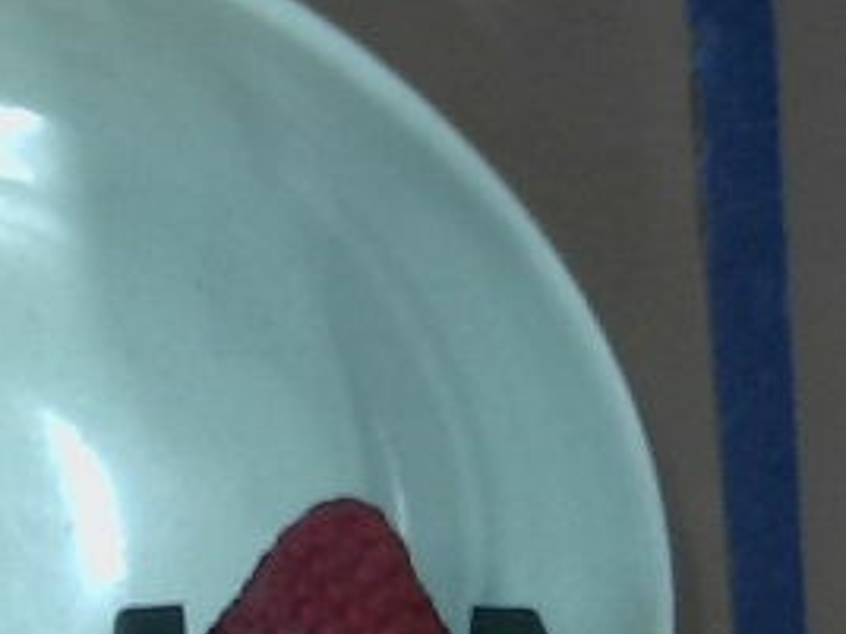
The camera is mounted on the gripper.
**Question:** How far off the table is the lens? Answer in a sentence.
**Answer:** It's 171 mm up.

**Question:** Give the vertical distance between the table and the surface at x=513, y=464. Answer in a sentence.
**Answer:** Its height is 16 mm.

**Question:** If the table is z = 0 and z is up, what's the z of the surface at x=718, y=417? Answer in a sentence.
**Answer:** Its height is 0 mm.

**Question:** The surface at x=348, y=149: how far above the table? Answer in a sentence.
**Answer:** Its height is 17 mm.

